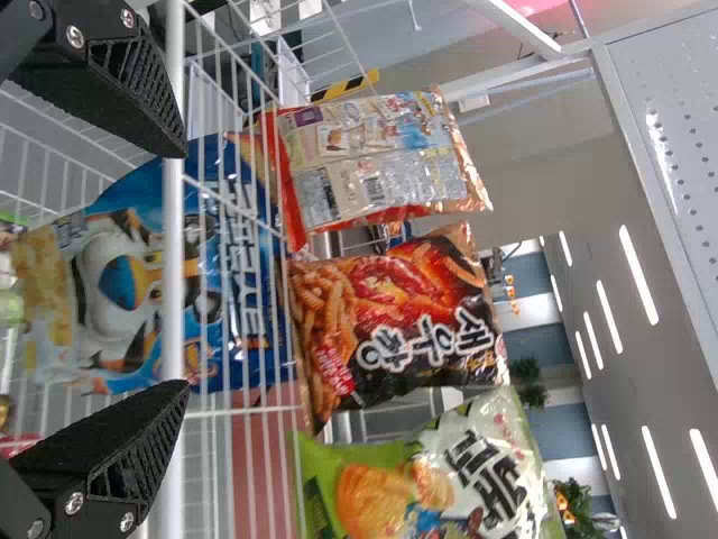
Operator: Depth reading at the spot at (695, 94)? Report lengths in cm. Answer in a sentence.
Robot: The photo places the spot at (695, 94) at a depth of 43.1 cm.
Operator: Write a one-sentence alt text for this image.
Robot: Sideways view past two black gripper fingers of packaged snacks on a white wire rack in a brightly lit indoor space.
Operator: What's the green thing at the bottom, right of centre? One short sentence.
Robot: It's a green snack bag with Korean lettering on it.
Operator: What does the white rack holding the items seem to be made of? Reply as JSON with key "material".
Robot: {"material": "coated metal wire"}
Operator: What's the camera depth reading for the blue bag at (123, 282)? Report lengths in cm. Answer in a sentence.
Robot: From the viewpoint of this photo, the blue bag at (123, 282) is 42.7 cm away.
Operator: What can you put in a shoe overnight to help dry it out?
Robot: crumpled newspaper
